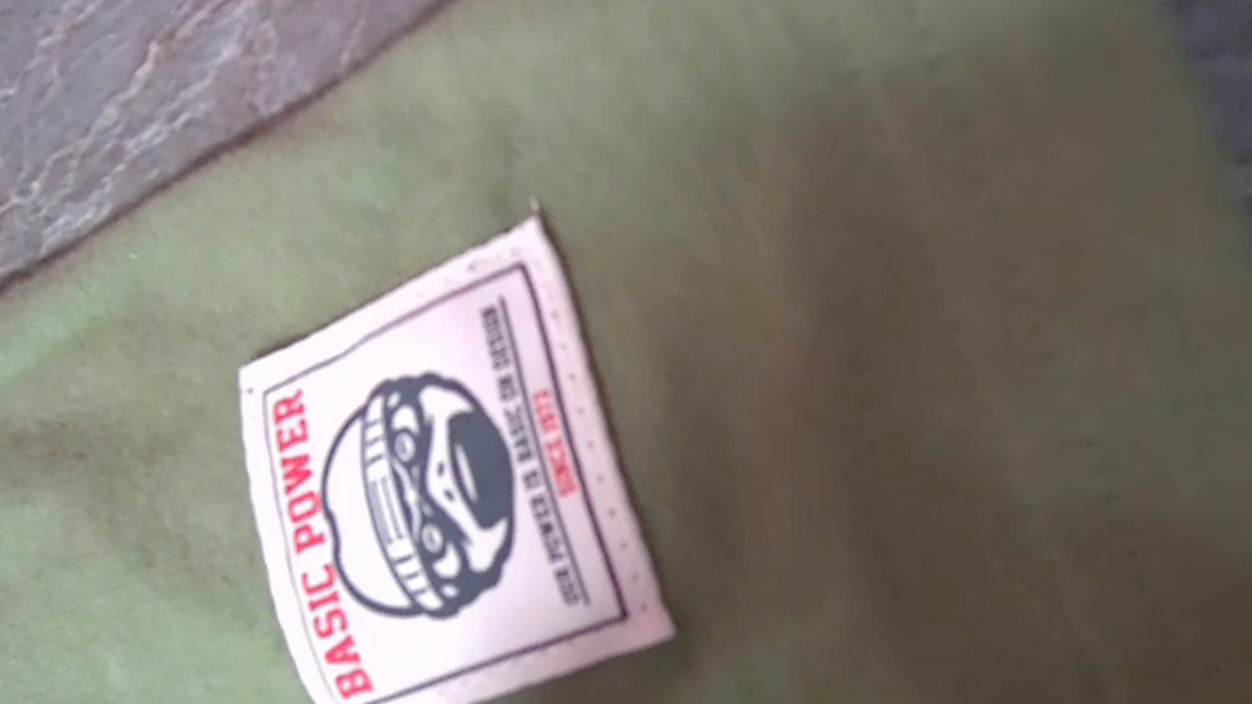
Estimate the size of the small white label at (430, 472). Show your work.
Real span ≈ 4.4 cm
Edge pixels: (378, 300), (498, 696)
Span in the image = √((498 - 378)² + (696 - 300)²) = 414 px
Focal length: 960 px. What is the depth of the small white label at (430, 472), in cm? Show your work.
Depth = focal length · real span / span in the image = 960 · 4.4 / 414 = 10.2 cm
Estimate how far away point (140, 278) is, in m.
0.12
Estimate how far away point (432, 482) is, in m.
0.11
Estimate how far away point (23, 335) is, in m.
0.13
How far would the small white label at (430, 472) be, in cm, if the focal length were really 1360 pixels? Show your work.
Depth = focal length · real span / span in the image = 1360 · 4.4 / 414 = 14.5 cm
